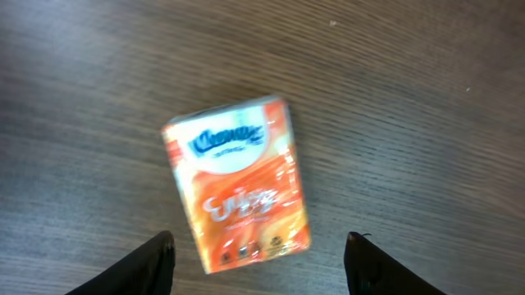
Q: Looking at the image, is the orange packet at 230,147 situated on the gripper's left or right?
A: Pretty sure it's left.
Q: would 6 centimeters of forward travel leave the gripper short of the orange packet at 230,147
(yes/no)
A: No.
